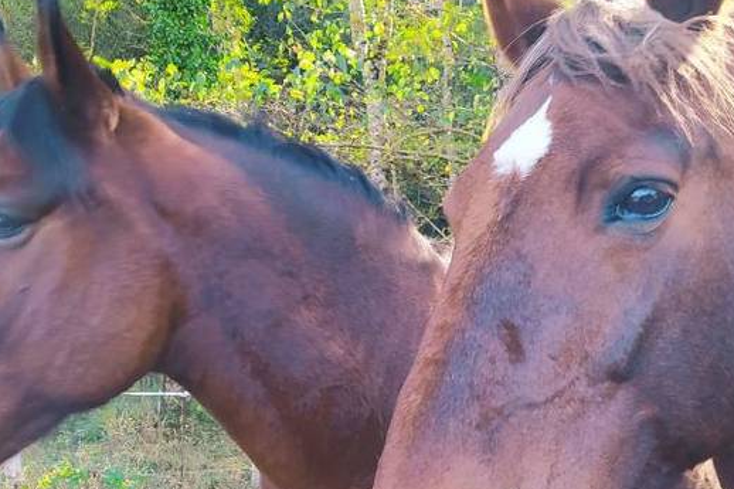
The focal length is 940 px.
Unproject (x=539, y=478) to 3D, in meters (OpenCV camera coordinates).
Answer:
(0.23, 0.31, 1.25)

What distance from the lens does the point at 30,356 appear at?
2206 mm

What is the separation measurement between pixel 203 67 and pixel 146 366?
924 cm

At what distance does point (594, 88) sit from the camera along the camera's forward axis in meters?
1.42

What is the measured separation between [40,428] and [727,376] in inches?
64.2

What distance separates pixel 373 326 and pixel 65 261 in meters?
0.79

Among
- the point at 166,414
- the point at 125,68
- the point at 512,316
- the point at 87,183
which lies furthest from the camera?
the point at 166,414

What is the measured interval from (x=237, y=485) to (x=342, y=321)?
5212mm

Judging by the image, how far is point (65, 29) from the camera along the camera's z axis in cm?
219

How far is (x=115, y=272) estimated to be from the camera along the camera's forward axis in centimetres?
227

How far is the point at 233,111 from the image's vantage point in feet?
21.0

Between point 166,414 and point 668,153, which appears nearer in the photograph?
point 668,153

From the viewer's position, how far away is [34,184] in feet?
7.37

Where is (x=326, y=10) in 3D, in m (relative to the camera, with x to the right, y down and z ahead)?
(-0.27, -1.56, 6.31)

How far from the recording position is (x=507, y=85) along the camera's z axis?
1605mm

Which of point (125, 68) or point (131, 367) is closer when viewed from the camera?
point (131, 367)

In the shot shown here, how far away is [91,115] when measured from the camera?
7.67 ft

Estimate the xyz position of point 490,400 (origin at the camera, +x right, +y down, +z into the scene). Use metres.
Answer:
(0.17, 0.21, 1.28)

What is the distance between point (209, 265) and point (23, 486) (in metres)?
5.50

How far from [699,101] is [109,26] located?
535 inches

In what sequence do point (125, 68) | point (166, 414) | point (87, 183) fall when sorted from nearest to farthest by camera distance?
1. point (87, 183)
2. point (125, 68)
3. point (166, 414)

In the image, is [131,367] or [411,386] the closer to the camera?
[411,386]

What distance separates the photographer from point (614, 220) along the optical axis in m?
1.33
